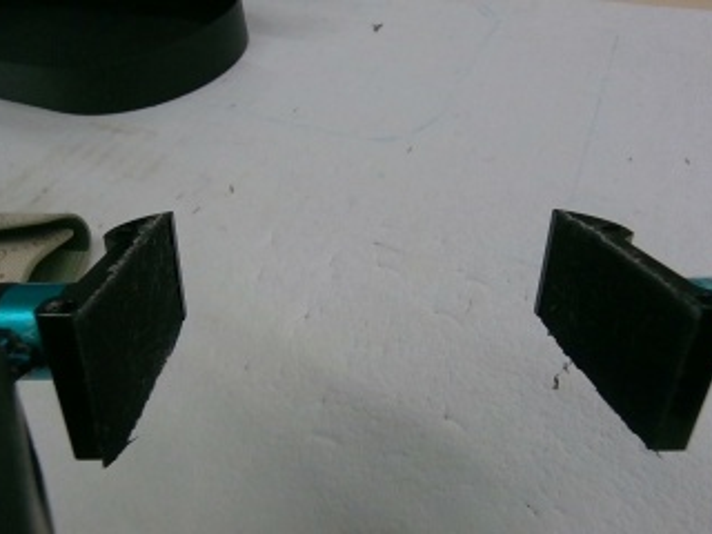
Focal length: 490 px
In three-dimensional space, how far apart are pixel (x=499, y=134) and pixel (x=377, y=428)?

~16.1 cm

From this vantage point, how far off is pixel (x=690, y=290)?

~7.6 cm

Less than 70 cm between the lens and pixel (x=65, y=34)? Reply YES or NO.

YES

